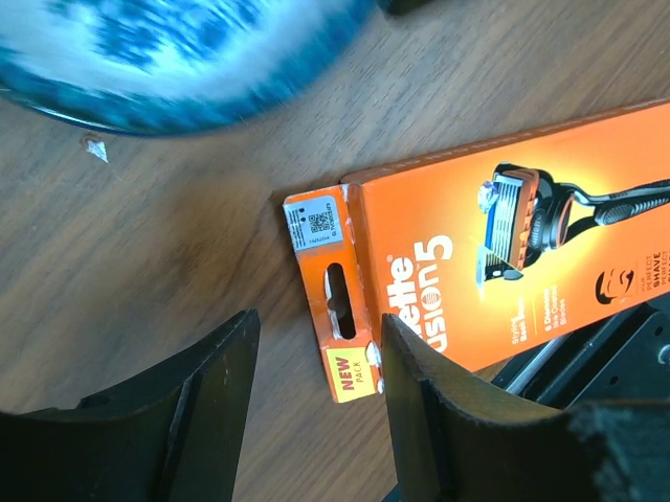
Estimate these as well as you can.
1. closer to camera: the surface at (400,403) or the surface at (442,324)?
The surface at (400,403), I think.
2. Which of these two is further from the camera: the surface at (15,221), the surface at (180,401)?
The surface at (15,221) is the more distant one.
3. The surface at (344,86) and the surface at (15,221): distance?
It comes to 12.6cm.
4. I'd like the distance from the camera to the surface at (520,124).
Approximately 18.7cm.
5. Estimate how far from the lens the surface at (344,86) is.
Its depth is about 15.8cm.
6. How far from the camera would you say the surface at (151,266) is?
Somewhere near 15.5cm.
